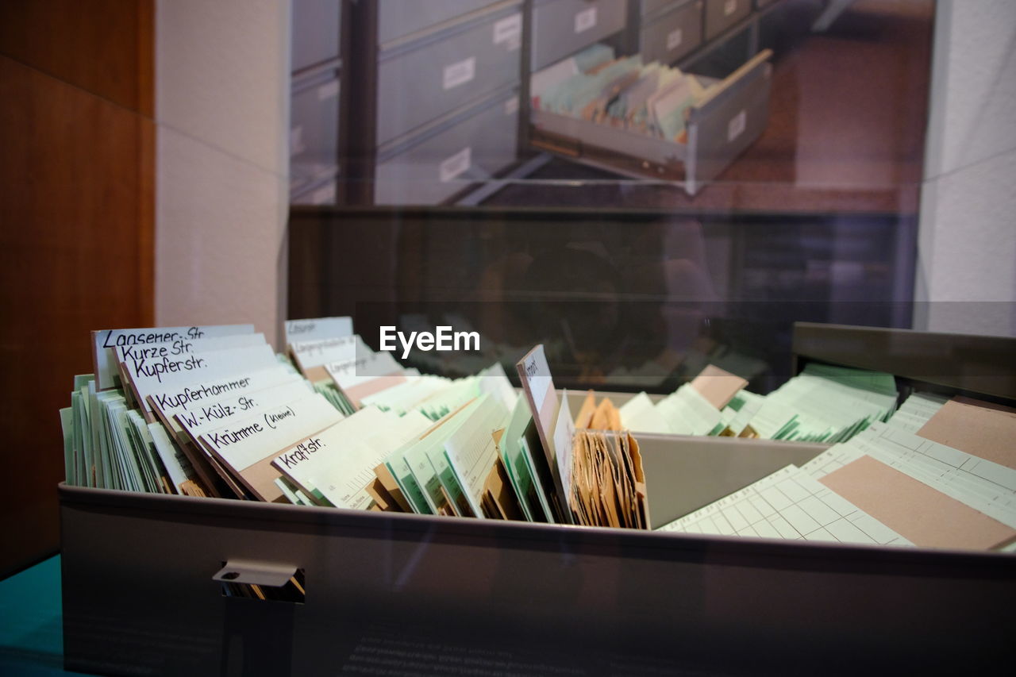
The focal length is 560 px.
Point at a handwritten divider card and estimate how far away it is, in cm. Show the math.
Location: (142, 339)
Edges: (94, 359), (252, 325)
Size in the image = √((252 - 94)² + (359 - 325)²) = 162 px
Real size ≈ 14.0 cm
Distance from the camera = focal length × real size / size in the image = 560 × 14.0 / 162 = 48.4 cm
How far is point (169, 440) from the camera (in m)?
0.455
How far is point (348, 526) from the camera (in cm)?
38.6
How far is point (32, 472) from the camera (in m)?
0.662
